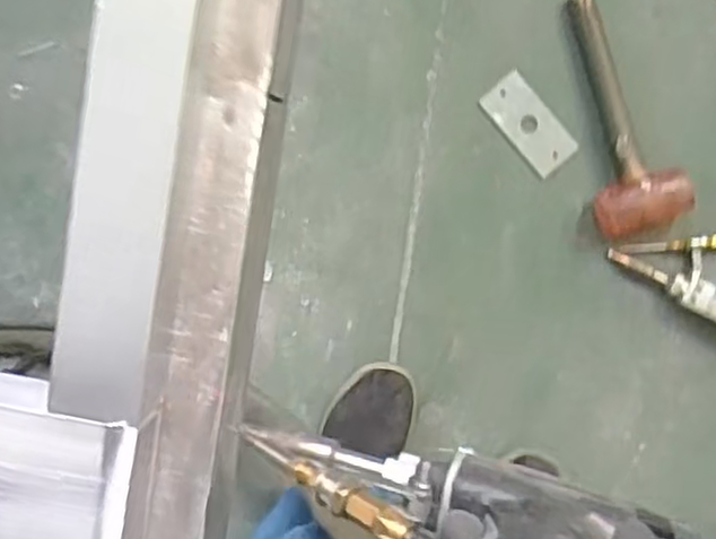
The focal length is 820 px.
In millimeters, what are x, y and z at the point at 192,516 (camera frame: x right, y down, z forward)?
(-99, 148, 493)

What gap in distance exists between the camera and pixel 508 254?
1.008m

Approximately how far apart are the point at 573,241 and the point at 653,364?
183mm

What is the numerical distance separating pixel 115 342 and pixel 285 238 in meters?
0.588

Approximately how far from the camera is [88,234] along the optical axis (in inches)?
16.81

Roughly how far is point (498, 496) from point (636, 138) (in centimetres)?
70.5

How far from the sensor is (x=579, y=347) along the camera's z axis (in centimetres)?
102.2

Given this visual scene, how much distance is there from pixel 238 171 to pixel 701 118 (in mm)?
729

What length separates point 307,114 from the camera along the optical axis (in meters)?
0.984

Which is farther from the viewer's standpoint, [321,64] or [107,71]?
[321,64]

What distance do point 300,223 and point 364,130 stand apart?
0.137 meters

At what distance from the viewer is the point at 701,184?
3.315 feet

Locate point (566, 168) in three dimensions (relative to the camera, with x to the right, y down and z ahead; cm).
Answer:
(24.9, -12.0, 98.5)

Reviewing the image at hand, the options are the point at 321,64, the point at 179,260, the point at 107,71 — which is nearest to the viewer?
the point at 107,71

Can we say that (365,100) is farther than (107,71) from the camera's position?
Yes

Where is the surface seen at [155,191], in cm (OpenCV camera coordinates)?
(-10.4, -4.0, 42.1)

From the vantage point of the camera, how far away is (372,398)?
99.4 cm

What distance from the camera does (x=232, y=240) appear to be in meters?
0.473

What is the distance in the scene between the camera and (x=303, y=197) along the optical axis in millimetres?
1006

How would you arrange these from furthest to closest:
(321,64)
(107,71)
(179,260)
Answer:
(321,64) → (179,260) → (107,71)

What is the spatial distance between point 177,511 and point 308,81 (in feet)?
1.995

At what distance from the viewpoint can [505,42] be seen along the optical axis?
3.213ft
